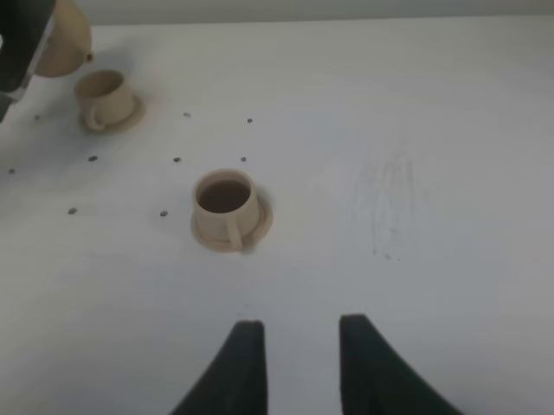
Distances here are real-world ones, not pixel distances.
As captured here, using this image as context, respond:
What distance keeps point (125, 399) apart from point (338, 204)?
23.9 cm

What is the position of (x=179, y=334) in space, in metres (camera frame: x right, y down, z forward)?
(-0.072, 0.093, 0.395)

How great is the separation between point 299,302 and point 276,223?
0.282 ft

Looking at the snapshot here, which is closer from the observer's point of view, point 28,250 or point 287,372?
point 287,372

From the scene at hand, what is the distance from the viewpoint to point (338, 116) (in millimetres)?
565

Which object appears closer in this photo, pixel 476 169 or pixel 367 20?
pixel 476 169

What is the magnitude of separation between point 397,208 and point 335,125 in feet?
0.437

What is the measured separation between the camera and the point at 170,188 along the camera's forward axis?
1.665 feet

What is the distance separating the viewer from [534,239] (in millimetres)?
430

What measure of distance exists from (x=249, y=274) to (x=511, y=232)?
0.220 meters

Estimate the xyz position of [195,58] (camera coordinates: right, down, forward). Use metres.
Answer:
(-0.103, -0.196, 0.672)

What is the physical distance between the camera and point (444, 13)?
0.710 meters

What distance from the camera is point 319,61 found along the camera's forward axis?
2.111 ft

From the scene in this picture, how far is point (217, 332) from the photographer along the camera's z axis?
394 millimetres

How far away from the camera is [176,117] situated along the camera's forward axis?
588 millimetres

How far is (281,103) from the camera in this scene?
1.936ft

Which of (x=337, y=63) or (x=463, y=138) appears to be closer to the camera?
(x=463, y=138)
